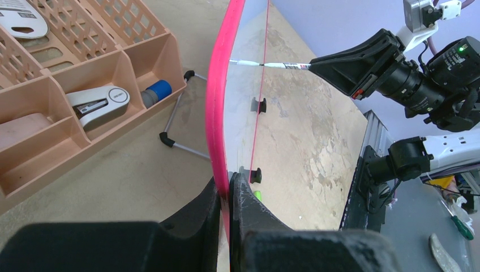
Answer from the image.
In the gripper's forward direction, the gap from the tips to the stapler at [97, 102] measures 13cm.
To bring the tool in line with the stapler at [97, 102], nudge it left.
